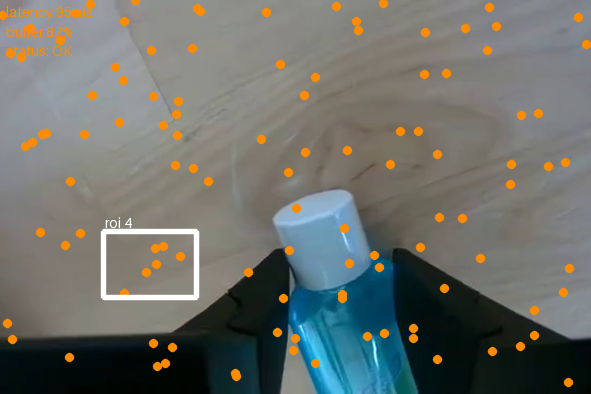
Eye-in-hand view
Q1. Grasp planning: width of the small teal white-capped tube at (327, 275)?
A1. Somewhere near 22 millimeters.

